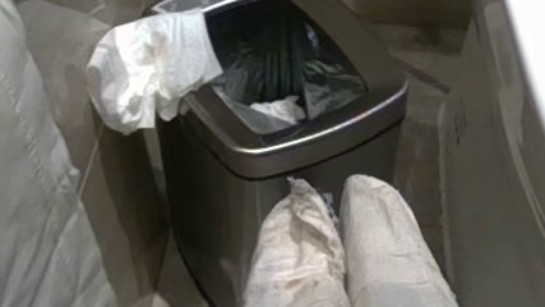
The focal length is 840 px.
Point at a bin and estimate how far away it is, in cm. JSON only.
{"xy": [235, 157], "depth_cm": 65.2}
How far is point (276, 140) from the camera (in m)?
0.66
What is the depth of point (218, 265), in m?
0.80
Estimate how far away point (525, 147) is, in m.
0.51
